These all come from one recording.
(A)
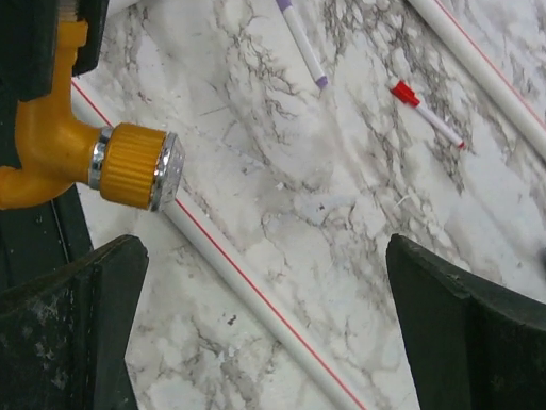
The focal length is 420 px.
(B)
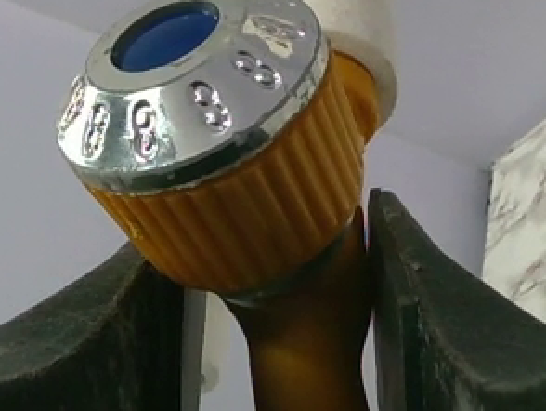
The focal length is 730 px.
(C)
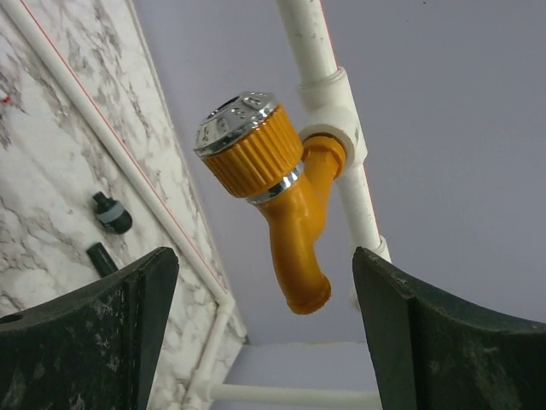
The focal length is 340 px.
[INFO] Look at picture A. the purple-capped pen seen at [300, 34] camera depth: 436 mm
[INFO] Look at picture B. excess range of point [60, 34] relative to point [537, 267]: 136 mm
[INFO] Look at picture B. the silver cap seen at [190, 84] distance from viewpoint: 87 mm
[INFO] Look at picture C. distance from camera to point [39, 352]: 64 mm
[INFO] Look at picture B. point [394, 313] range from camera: 94 mm
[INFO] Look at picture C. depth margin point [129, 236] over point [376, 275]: 426 mm
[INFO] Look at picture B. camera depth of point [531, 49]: 758 mm
